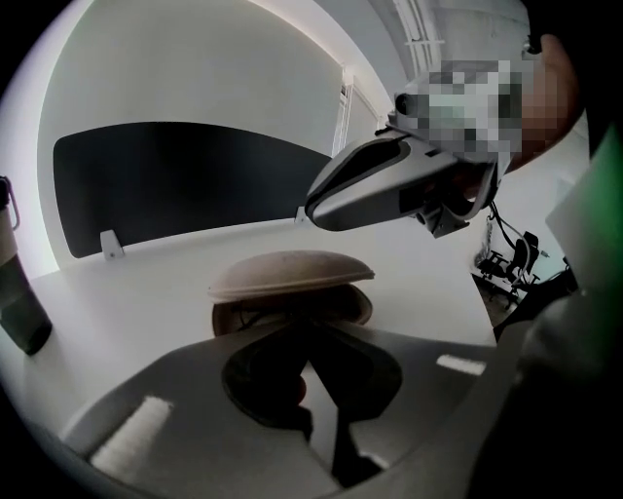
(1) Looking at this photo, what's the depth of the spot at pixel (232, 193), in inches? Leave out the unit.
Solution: 13.0
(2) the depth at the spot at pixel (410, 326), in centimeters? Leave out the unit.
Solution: 15.9
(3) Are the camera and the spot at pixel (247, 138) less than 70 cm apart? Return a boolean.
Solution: True
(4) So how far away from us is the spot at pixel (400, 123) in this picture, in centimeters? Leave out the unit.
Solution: 9.1
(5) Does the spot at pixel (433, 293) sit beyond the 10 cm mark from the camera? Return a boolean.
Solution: True
